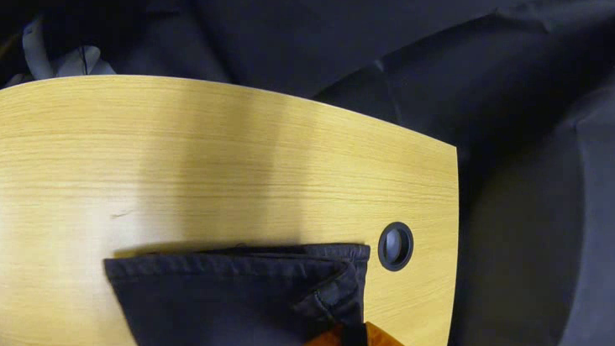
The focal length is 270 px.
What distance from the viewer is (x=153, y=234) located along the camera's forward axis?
16.4 centimetres

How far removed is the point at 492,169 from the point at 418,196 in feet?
0.501

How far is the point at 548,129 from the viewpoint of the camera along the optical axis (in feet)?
0.862

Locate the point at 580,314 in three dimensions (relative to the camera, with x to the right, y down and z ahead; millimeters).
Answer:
(359, 196, 164)

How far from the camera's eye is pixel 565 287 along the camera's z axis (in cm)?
20.1

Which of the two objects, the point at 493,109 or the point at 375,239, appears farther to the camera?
the point at 493,109

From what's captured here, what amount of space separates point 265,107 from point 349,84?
399mm

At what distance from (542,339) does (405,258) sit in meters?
0.279

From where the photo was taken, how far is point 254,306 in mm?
161

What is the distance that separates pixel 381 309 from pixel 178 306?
214mm

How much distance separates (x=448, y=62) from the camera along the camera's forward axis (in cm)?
41.7

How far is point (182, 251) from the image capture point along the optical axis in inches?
6.80

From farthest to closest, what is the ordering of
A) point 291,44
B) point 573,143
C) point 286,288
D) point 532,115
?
point 291,44, point 532,115, point 573,143, point 286,288

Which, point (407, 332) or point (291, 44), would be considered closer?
point (407, 332)

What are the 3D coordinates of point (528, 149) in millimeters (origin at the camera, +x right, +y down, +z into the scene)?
(305, -55, 288)

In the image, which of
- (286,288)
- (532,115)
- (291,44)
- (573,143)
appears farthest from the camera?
(291,44)

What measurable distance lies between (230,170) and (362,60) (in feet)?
1.445

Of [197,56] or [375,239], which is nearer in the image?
[375,239]

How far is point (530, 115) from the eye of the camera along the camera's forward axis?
29.5 centimetres

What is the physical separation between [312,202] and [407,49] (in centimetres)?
42.7

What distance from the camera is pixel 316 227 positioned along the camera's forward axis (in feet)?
0.752

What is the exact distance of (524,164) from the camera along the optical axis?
29.2 cm

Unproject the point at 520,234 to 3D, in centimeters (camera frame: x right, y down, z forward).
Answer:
(29.6, 8.6, 28.1)
